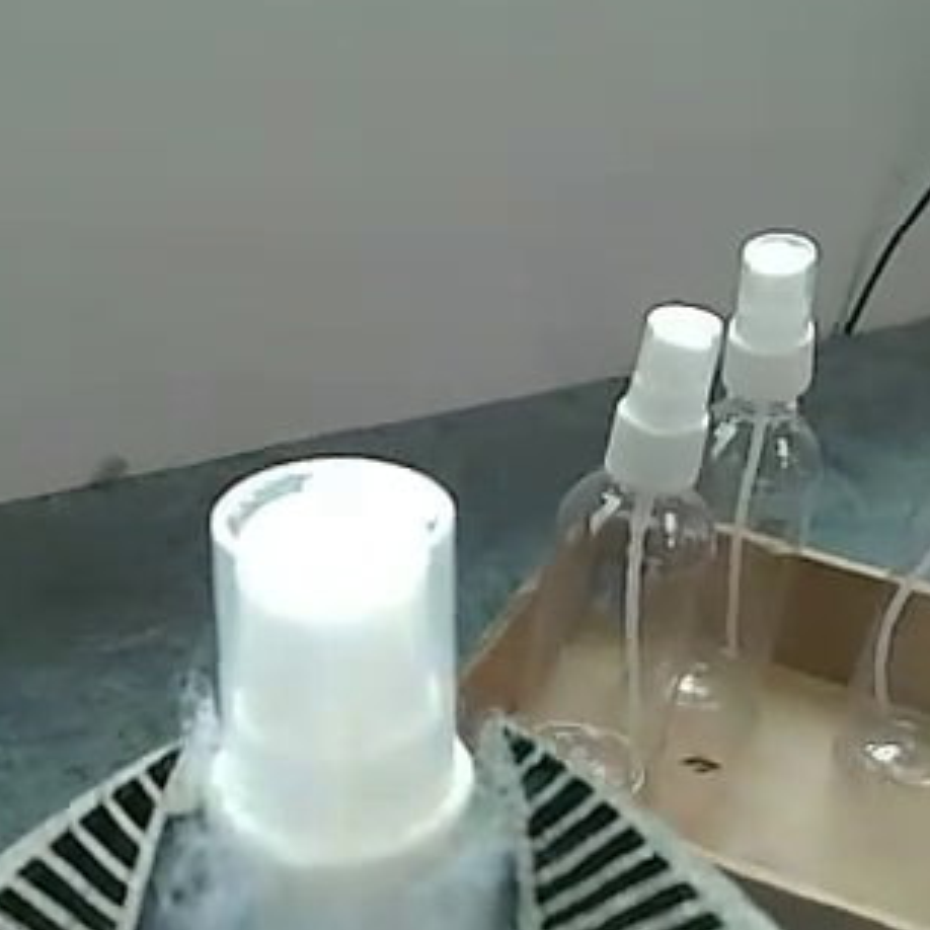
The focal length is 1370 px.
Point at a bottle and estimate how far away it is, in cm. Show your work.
Pixel: (633, 557)
Edges: (557, 523), (713, 562)
Apparent size = sqrt((713 - 557)^2 + (562 - 523)^2) = 161 px
Real size ≈ 4.1 cm
Depth = focal length * real size / apparent size = 1370 * 4.1 / 161 = 34.9 cm
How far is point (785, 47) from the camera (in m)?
0.571
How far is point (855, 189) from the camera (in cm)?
63.5
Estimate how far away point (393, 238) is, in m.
0.527
